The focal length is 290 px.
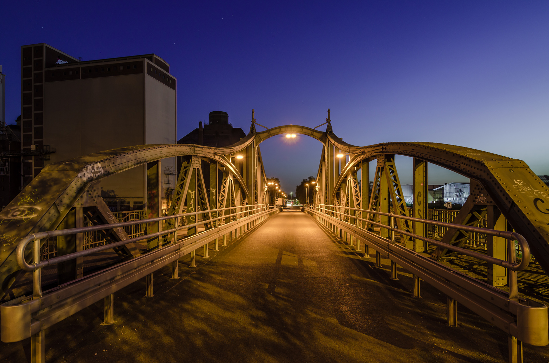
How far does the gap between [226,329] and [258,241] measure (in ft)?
24.6

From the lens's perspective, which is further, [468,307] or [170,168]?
[170,168]

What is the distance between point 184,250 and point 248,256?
254cm

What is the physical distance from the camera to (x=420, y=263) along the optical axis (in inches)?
172

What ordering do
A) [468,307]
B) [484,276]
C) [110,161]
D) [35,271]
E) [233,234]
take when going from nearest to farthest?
[35,271] < [468,307] < [110,161] < [484,276] < [233,234]

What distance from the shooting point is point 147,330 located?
3631mm

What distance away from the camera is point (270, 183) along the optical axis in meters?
51.0

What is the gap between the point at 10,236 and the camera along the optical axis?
314 centimetres

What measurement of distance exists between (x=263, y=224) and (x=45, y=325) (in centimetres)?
1794

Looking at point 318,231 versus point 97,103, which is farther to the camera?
point 97,103

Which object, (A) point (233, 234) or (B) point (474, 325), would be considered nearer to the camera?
(B) point (474, 325)

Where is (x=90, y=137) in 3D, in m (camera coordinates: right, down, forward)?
(-30.50, -7.26, 47.72)

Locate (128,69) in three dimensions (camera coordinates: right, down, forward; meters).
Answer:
(-24.25, -18.63, 47.91)

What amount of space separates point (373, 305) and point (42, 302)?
4.14 metres

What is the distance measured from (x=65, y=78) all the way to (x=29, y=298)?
6022 cm

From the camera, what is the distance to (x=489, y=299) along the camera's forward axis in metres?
2.77

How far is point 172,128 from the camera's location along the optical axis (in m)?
53.7

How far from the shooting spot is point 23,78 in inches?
1986

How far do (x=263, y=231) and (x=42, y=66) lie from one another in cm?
5735

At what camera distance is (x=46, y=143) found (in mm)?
48906

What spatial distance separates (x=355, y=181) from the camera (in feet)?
42.0

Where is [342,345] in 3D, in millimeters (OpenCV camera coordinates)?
(757, 1839, 3229)

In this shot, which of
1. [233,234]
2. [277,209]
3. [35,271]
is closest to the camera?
[35,271]
